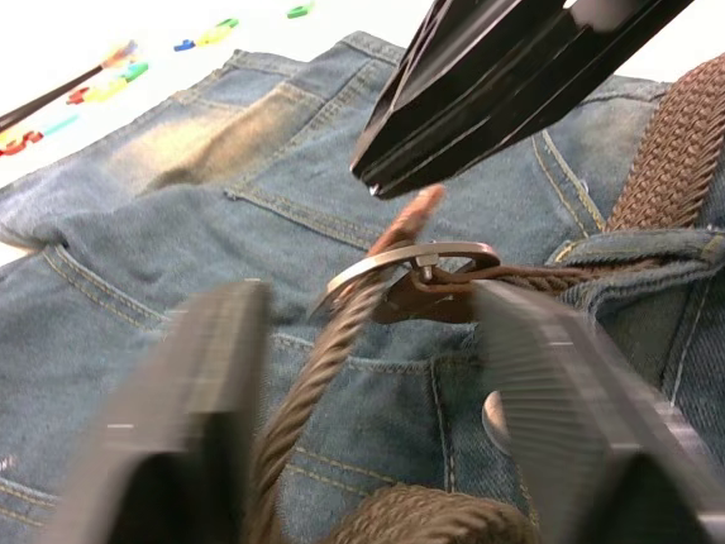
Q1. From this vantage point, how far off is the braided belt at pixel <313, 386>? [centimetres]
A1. The depth is 9 centimetres.

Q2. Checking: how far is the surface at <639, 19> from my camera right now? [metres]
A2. 0.10 metres from the camera.

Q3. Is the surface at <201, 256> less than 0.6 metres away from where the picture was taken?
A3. Yes

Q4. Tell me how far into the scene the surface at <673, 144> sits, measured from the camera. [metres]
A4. 0.18 metres or so.

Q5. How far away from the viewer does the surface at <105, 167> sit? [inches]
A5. The depth is 15 inches.

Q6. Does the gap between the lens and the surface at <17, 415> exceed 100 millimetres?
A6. Yes

